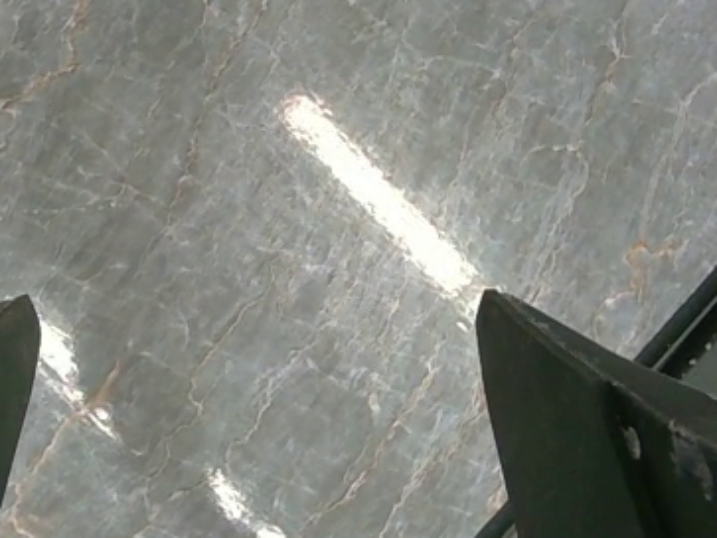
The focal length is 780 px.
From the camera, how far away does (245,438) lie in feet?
1.152

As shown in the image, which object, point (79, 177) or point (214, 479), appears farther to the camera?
point (214, 479)

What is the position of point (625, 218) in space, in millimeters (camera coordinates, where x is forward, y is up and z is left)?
(401, 26, -131)

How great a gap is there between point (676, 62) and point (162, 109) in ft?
0.843

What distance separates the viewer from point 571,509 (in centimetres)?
11.3

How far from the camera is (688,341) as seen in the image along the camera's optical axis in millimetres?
421

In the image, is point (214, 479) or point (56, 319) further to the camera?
point (214, 479)

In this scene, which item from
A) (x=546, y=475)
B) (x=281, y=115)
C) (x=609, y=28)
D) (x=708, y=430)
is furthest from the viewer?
(x=609, y=28)

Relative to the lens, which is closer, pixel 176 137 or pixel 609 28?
pixel 176 137

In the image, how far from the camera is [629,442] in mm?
96

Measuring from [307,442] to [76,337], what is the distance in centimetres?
11.5

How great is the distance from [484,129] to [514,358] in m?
0.252

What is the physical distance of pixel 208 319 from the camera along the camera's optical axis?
0.340 metres

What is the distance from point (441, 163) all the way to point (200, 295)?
128 mm

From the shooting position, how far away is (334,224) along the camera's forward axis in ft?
1.162

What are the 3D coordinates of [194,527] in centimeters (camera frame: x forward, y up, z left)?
(34.8, -11.5, 7.4)

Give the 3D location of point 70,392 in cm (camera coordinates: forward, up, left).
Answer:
(32.5, -5.3, 12.4)

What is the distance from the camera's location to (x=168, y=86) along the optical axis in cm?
32.5

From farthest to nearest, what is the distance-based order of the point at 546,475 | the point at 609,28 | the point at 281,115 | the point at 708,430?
the point at 609,28 > the point at 281,115 > the point at 546,475 > the point at 708,430

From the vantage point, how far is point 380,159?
0.358m

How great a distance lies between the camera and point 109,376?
32.9 centimetres

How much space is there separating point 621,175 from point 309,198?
16.0 cm

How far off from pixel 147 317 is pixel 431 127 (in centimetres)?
15.6
